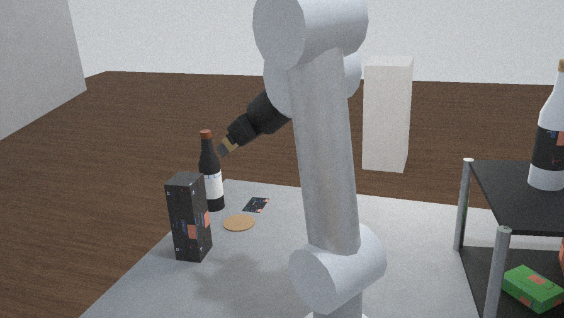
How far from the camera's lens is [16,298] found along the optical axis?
2.01 meters

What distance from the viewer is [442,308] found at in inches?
34.85

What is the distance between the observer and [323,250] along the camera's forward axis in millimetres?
688

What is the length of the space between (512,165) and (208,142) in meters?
0.73

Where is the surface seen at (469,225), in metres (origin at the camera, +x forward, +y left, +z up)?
(1.154, -0.477, -0.169)

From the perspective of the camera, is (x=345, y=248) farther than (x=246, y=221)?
No

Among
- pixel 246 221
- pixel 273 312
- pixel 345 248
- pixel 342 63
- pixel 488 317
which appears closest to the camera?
pixel 342 63

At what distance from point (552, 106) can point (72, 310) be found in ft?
6.28

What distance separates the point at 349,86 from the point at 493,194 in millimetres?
347

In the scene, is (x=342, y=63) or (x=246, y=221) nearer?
(x=342, y=63)

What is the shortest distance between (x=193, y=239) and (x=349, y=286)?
1.541ft

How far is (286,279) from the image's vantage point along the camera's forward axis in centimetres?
99.1

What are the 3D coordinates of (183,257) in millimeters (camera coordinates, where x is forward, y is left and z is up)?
(1066, 232, -230)

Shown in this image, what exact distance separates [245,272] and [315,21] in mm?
637

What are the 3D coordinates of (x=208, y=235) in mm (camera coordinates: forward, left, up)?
(1092, 178, -184)

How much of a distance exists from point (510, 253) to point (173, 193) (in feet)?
2.52

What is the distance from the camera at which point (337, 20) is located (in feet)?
1.92

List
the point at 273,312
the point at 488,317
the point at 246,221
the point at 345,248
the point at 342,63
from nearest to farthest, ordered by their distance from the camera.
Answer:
the point at 342,63 < the point at 345,248 < the point at 488,317 < the point at 273,312 < the point at 246,221

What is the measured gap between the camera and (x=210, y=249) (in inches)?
43.73

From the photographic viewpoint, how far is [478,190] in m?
2.73

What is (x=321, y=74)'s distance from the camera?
0.61m

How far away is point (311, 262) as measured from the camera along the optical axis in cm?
68.7

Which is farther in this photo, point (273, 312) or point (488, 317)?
point (273, 312)
